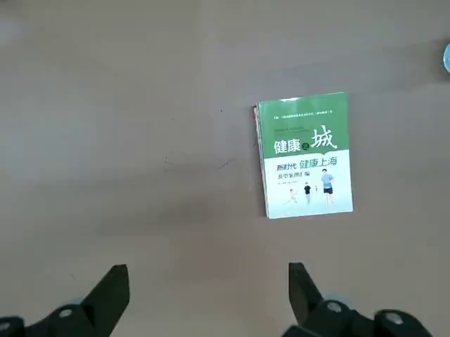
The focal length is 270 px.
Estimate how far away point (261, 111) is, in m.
0.533
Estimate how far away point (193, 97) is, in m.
0.575
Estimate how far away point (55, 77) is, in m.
0.573
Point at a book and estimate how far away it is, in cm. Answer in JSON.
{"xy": [302, 131], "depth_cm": 53.7}
